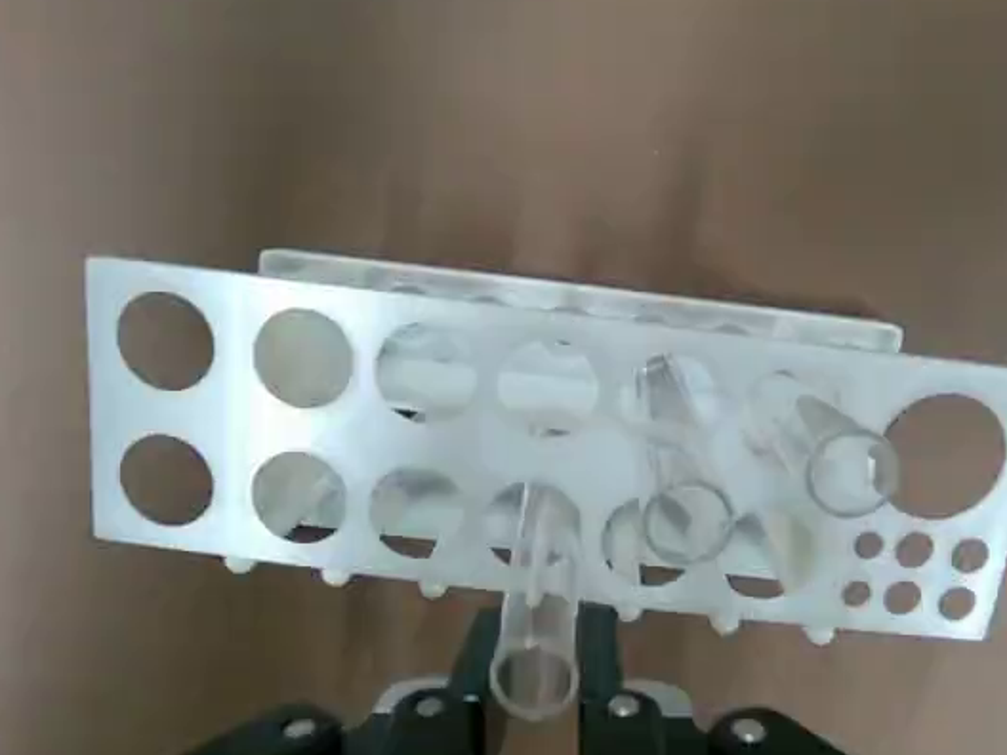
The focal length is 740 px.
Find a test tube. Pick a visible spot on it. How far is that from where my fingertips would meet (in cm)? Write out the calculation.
Where the fingertips would meet: at (549, 648), depth ~ 15.6 cm
Test tube: at (845, 460), depth ~ 16.1 cm
Forward = object depth - fingertip depth = 16.1 - 15.6 = 0.5 cm
Right of the fingertips ~ 6.4 cm
Down from the fingertips ~ -3.9 cm
Distance = sqrt(forward**2 + right**2 + down**2) = sqrt(0.5**2 + 6.4**2 + (-3.9)**2) = 7.5 cm
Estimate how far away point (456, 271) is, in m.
0.252
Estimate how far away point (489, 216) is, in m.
0.251
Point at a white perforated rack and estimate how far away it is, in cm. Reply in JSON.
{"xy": [481, 450], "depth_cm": 16.9}
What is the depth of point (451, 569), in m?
0.176
